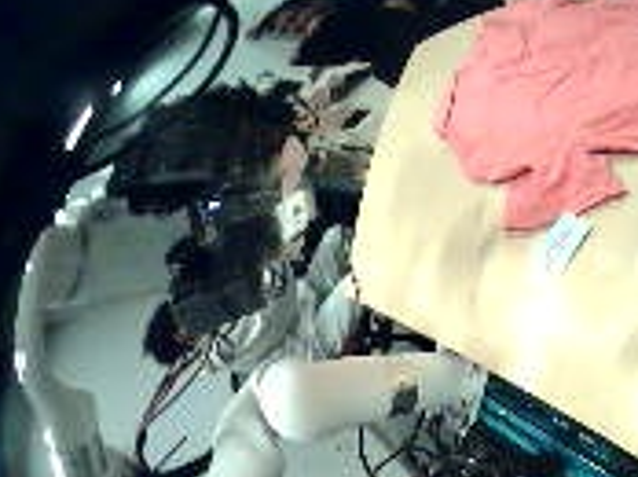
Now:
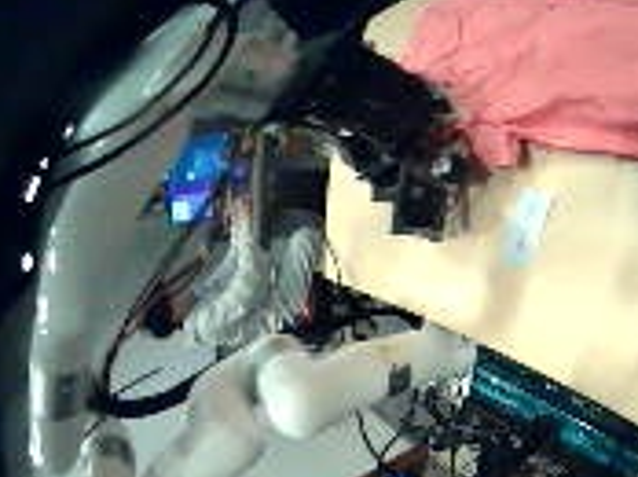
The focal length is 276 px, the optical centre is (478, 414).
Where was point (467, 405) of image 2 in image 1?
[472, 435]
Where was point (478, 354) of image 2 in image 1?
[488, 382]
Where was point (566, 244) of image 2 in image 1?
[588, 277]
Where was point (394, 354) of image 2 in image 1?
[402, 372]
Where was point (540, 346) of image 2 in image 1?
[554, 379]
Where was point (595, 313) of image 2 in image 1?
[613, 349]
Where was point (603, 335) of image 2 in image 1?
[619, 372]
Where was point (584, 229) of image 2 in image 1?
[608, 263]
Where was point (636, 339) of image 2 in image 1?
out of view
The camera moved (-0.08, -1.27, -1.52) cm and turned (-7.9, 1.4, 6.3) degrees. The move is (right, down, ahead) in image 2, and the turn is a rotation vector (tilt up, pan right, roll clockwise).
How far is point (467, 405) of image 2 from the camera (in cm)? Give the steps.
In image 1: (472, 435)
Lens distortion: small
With the camera's turn undone = (472, 435) rotated by (7.9, -1.4, -6.3) degrees = (466, 398)
Shift in y = 398 − 405 = -7 px, too small to triangulate
Depth by eye ≈ 54.6 cm
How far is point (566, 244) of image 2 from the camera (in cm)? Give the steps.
In image 1: (588, 277)
Lens distortion: too large to triangulate
Depth by eye ≈ 27.5 cm
